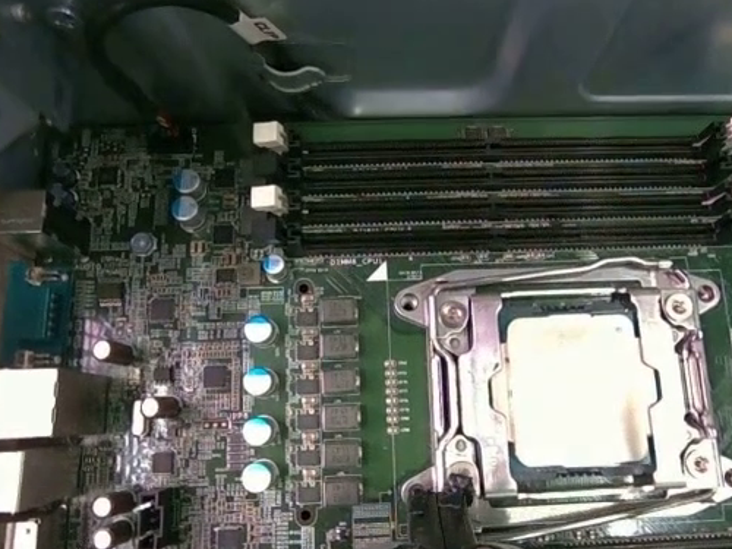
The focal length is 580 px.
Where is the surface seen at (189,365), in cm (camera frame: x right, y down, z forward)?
(-5.3, 2.7, 17.7)

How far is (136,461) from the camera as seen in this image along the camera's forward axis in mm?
171

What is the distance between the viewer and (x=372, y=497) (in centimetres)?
16.7

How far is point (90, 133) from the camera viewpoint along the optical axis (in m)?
0.197

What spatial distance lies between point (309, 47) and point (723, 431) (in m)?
0.168

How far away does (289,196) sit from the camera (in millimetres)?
174

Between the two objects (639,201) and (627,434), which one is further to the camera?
(639,201)

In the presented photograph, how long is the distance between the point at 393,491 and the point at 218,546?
52mm

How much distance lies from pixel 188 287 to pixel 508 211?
10.4cm

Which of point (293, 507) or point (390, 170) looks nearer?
point (293, 507)

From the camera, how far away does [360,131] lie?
0.639ft

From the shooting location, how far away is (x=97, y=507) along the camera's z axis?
157mm

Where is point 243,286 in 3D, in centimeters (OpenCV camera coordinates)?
(-3.8, 0.4, 18.2)

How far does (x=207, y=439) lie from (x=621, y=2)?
0.165 metres

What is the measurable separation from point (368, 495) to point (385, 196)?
0.092 m

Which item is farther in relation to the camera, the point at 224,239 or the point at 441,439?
the point at 224,239

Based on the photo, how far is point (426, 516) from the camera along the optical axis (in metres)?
0.137

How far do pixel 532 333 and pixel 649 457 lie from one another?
0.163 ft

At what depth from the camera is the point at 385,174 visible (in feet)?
0.615

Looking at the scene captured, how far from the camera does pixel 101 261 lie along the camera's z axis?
0.186 m

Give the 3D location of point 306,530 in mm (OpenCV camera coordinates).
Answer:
(-17, 73, 165)
